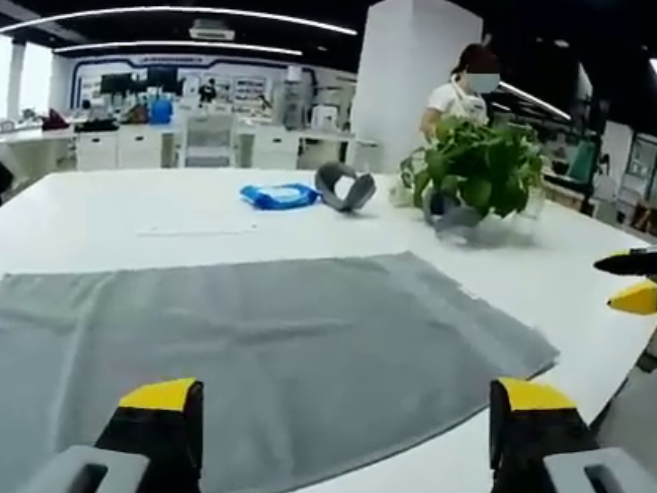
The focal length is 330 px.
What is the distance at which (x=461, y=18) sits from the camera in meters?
2.957

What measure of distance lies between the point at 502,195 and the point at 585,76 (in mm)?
1570

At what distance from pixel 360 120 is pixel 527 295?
12.239 feet

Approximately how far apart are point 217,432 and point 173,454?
0.186 m

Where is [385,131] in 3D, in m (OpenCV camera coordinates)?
(0.600, -1.236, 3.379)

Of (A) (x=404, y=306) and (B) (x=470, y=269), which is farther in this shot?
(B) (x=470, y=269)

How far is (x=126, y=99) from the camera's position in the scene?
464.7cm

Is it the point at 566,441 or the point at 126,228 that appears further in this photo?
the point at 126,228

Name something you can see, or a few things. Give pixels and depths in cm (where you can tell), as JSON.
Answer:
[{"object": "flat blue packet", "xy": [280, 193], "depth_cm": 80.3}, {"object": "white pillar", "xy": [403, 71], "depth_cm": 305.5}, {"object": "towel", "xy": [238, 361], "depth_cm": 29.9}, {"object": "leafy green plant", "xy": [473, 171], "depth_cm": 71.9}, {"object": "white table", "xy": [73, 220]}, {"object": "person", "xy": [466, 94]}]

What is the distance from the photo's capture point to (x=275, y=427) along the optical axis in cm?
23.4

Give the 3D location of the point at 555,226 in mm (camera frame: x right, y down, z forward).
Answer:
(810, -64, 992)

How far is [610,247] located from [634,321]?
0.625 metres

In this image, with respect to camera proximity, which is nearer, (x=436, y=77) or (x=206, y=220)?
(x=206, y=220)

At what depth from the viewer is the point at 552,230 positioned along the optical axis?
0.931m

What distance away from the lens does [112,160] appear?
225.7cm

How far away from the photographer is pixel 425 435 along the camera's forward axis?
0.776ft

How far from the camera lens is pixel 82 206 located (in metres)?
0.620

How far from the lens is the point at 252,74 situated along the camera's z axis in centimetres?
562.6
